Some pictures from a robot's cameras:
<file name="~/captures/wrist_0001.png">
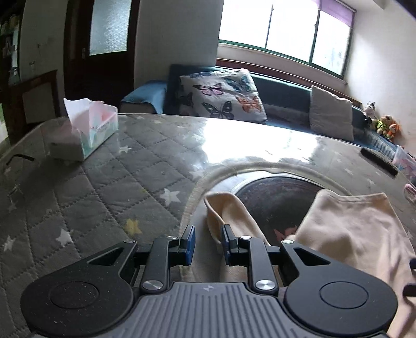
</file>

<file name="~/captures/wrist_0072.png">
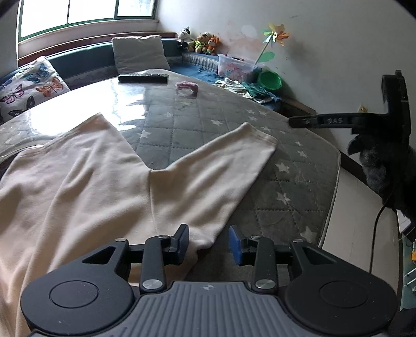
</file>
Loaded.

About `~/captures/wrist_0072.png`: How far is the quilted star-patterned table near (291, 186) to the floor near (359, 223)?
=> Approx. 1515 mm.
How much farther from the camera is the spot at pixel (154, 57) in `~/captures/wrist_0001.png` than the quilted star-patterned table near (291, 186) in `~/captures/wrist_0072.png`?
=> 1169 mm.
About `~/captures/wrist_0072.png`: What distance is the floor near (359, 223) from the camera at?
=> Approx. 1228 mm.
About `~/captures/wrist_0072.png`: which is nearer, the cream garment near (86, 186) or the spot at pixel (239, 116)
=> The cream garment near (86, 186).
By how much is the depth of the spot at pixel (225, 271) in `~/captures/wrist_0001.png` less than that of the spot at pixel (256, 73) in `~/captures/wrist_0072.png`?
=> 1428 mm.
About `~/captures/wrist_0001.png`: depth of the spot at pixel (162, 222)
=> Approx. 191 mm.
